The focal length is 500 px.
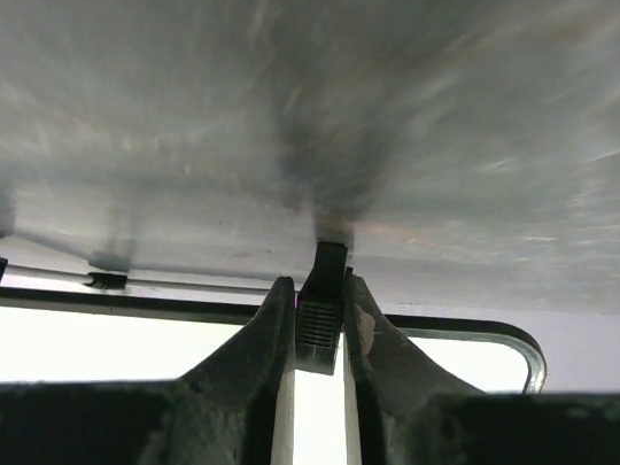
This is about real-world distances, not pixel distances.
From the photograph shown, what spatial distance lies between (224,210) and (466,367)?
0.376 feet

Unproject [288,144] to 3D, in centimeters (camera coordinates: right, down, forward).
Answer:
(-0.3, -1.2, 6.7)

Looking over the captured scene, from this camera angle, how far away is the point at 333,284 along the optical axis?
0.421 feet

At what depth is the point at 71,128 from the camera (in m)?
0.069

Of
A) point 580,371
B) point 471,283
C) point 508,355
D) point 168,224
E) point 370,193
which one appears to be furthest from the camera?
point 580,371

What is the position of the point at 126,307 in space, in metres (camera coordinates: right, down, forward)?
(-0.066, 0.027, 0.182)

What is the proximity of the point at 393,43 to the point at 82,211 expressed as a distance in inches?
4.38

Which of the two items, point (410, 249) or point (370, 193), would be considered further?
point (410, 249)

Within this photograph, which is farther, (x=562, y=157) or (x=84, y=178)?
(x=84, y=178)

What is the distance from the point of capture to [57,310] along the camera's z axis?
7.26 inches

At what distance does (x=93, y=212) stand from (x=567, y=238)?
117mm

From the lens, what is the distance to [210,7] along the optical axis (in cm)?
3.9

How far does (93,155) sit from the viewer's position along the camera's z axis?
0.082 meters

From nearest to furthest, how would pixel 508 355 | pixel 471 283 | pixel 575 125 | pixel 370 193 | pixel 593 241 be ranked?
1. pixel 575 125
2. pixel 370 193
3. pixel 593 241
4. pixel 508 355
5. pixel 471 283

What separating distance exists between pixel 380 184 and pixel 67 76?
0.048 meters

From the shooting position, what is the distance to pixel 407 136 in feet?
0.200

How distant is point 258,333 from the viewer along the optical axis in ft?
0.313

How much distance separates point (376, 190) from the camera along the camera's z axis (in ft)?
0.280

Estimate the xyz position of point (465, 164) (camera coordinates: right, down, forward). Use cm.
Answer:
(2.2, -1.0, 6.9)

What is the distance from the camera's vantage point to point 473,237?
0.388 ft

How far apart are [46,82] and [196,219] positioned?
0.241 feet

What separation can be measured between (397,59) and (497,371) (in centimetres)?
16.3

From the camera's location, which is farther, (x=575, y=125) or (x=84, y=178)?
(x=84, y=178)
